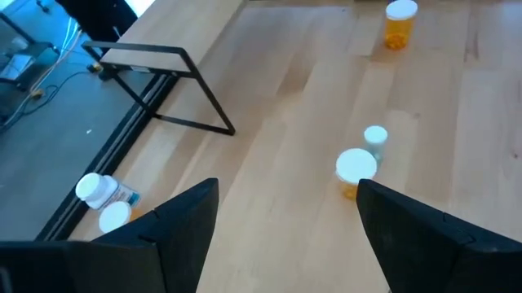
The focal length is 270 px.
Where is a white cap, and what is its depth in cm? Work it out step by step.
Position in the image: (356, 165)
Opposite edges: (336, 166), (376, 166)
Size in the image = 376 - 336 = 40 px
Physical size ≈ 4.4 cm
Distance = focal length × physical size / size in the image = 270 × 4.4 / 40 = 29.7 cm
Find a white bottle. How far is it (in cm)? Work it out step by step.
Position in the image: (100, 190)
Opposite edges: (97, 209), (115, 180)
Size in the image = √((115 - 97)² + (209 - 180)²) = 34 px
Physical size ≈ 4.8 cm
Distance = focal length × physical size / size in the image = 270 × 4.8 / 34 = 38.1 cm
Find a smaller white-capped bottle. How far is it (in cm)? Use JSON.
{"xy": [376, 133], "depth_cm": 32.3}
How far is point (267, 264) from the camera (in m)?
0.34
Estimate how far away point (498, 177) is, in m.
0.32
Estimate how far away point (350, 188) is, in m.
0.33
